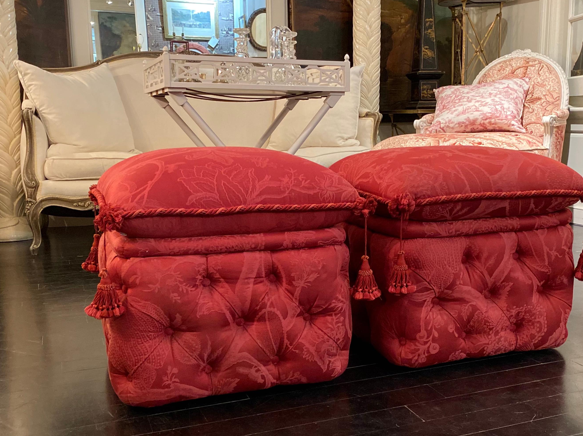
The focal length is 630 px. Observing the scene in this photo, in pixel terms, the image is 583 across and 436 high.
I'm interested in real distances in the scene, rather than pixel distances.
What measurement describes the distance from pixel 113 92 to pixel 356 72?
1605 mm

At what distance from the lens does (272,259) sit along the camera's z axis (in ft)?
4.92

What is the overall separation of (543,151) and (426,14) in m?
1.81

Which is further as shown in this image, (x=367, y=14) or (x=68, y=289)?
(x=367, y=14)

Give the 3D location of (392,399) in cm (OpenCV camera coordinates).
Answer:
(25, 44, 151)

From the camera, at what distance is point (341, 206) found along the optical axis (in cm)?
152

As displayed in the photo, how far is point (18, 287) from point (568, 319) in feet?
7.10

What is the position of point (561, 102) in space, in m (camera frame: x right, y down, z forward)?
(1.63, -0.70, 3.74)

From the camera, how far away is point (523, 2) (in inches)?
185

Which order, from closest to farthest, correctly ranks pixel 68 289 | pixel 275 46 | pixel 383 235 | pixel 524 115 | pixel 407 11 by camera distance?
pixel 383 235 → pixel 68 289 → pixel 275 46 → pixel 524 115 → pixel 407 11

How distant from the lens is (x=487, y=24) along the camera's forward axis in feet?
17.1

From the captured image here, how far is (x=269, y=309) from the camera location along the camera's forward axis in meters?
1.49

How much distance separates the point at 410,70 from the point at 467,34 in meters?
0.59

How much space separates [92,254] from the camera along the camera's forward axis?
1.79 m

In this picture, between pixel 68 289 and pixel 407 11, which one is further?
pixel 407 11

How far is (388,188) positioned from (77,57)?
137 inches

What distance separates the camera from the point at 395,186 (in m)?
1.60

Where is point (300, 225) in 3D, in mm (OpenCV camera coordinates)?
(23, 18, 1508)

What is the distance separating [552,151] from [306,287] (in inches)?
104

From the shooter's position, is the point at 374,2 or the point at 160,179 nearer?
the point at 160,179

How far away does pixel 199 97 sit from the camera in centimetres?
313

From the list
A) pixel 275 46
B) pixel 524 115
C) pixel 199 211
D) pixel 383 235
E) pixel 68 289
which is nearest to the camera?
pixel 199 211

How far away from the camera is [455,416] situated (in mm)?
1416
